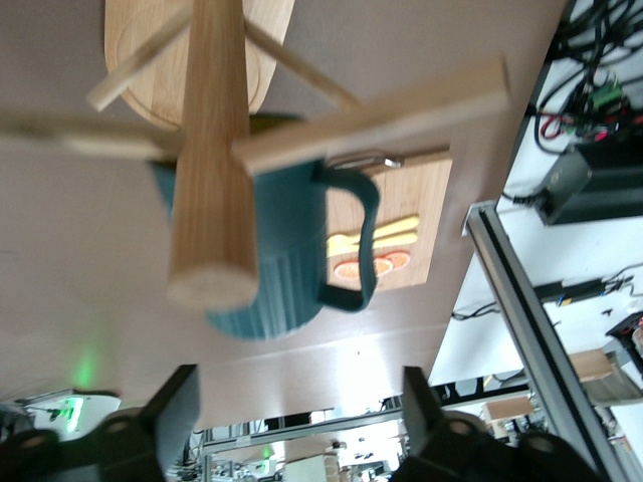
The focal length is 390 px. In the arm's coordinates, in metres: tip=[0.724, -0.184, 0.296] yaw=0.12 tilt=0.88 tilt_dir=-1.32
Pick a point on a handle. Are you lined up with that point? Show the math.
Handle: pixel (349, 300)
Going straight down, the gripper lands at: (290, 321)
Error right in the image ≈ 0.029 m
Error up in the image ≈ 0.000 m
Image right, in the arm's axes = (cos(yaw), sin(yaw)) = (cos(0.12), sin(0.12)) = (0.993, 0.120)
Image up, in the arm's axes = (-sin(yaw), cos(yaw)) = (-0.120, 0.993)
Move = error right · image right + error up · image up = 0.029 · (0.993, 0.120) + 0.000 · (-0.120, 0.993) = (0.029, 0.003) m
New position = tip + move = (0.724, -0.184) + (0.029, 0.003) = (0.753, -0.181) m
Length of the move = √(0.029² + 0.003²) = 0.029 m
Lined up (within 0.02 m)? 0.029 ≥ 0.02, so no
